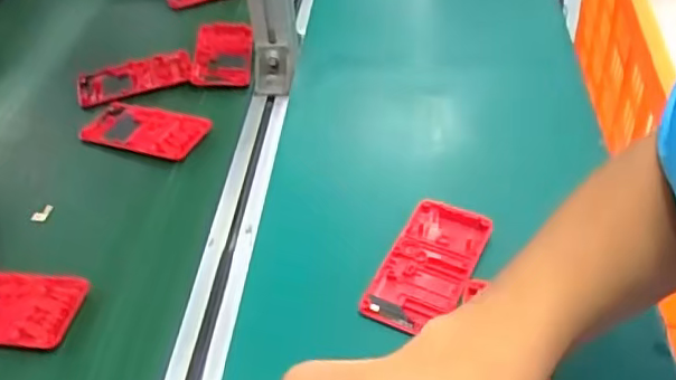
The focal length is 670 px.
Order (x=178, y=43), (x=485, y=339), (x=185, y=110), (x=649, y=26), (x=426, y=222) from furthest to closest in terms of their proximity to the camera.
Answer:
(x=649, y=26) → (x=178, y=43) → (x=185, y=110) → (x=426, y=222) → (x=485, y=339)

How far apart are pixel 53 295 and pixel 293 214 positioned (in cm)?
74.1

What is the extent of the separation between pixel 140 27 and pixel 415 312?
53.4 centimetres

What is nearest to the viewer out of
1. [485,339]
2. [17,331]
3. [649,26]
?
[485,339]

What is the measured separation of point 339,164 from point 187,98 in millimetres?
728

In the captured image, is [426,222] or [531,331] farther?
[426,222]

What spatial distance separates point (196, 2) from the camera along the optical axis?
0.867 meters

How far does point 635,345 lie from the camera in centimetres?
45.6

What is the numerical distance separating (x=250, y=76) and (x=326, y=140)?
24.13 inches

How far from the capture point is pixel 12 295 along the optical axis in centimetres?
50.2

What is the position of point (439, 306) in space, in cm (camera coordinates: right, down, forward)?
(7.3, 8.4, 48.2)

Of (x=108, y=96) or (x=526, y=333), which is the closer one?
(x=526, y=333)

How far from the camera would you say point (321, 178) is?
138.2cm

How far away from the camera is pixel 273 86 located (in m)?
0.689

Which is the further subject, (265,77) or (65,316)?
(265,77)

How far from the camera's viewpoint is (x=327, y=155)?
1355 mm

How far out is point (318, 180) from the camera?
1.375 meters

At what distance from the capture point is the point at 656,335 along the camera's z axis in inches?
17.84

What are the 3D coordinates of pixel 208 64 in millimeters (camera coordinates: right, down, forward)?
(-139, -136, 725)

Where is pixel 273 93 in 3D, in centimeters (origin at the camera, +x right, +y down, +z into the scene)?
(-6.6, -9.9, 68.8)

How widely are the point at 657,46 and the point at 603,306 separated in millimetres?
960

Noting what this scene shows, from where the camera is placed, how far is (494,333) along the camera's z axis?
0.954 ft

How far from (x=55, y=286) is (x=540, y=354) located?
37.1 centimetres
